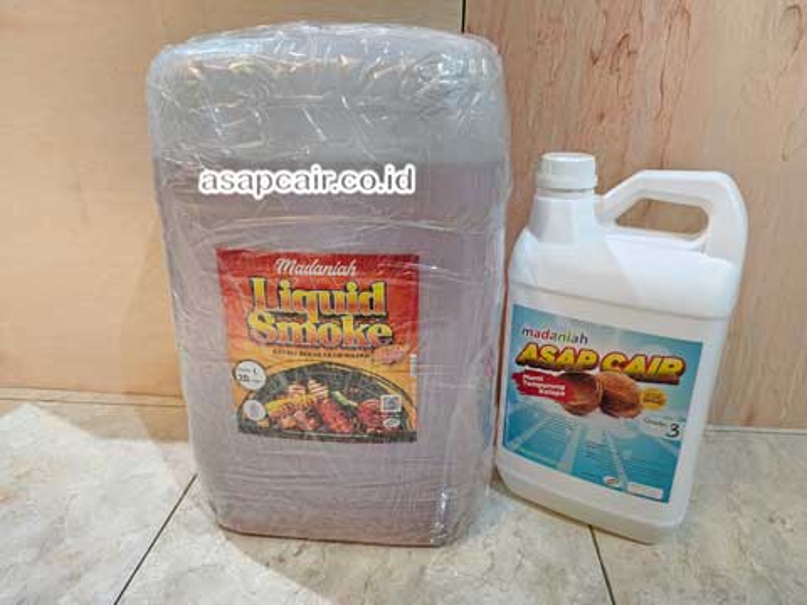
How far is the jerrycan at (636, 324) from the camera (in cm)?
49.7
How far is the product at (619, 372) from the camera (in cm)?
49.7
